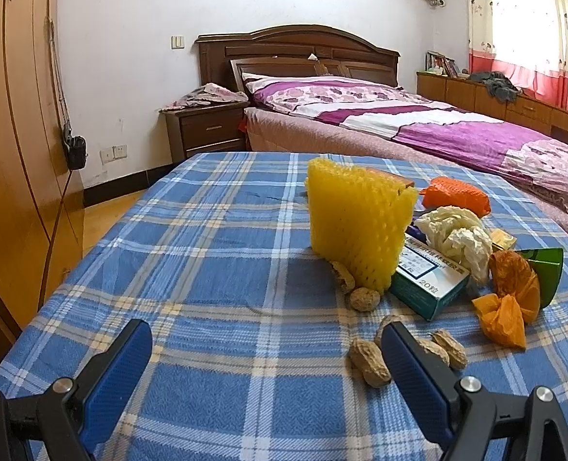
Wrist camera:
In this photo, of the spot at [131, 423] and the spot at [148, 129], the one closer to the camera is the spot at [131, 423].
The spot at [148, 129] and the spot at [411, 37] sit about 3.04 meters from each other.
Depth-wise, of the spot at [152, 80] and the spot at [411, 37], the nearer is the spot at [152, 80].
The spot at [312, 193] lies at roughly 0.20 meters from the camera.
